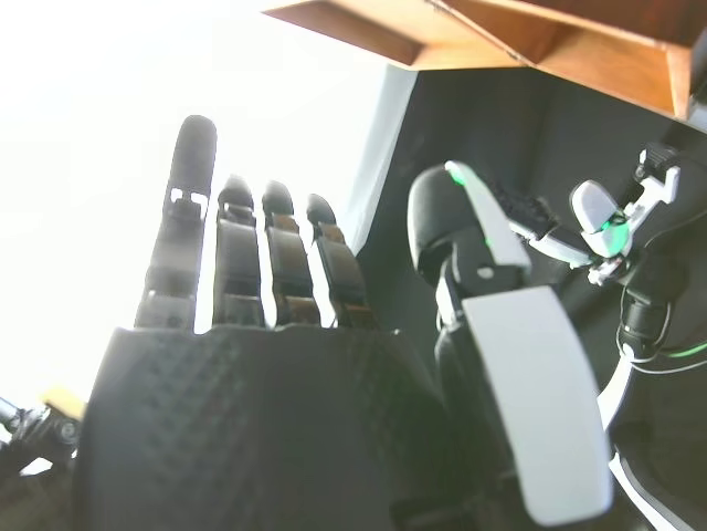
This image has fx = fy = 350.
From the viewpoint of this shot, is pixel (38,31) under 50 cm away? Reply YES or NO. YES
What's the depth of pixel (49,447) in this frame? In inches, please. 13.1 in
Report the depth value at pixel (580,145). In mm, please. 623 mm
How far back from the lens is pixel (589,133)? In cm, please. 61.1 cm
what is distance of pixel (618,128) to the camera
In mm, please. 592 mm
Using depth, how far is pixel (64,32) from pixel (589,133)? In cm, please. 74.2 cm
